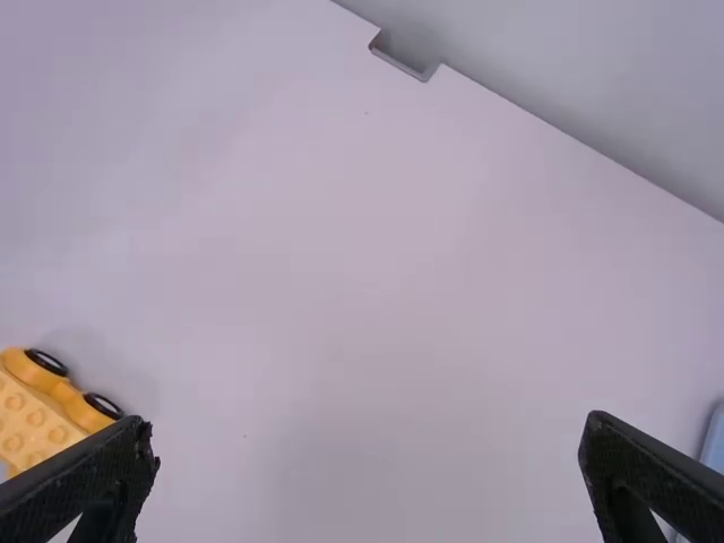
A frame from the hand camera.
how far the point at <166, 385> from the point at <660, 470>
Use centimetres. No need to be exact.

~29 cm

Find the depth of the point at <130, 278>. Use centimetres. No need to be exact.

The depth is 32 cm.

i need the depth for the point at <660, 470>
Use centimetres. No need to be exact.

The point at <660, 470> sits about 7 cm away.

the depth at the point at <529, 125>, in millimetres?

Around 405 mm.

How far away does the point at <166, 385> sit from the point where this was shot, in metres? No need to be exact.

It's 0.30 m away.

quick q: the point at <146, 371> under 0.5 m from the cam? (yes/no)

Yes.

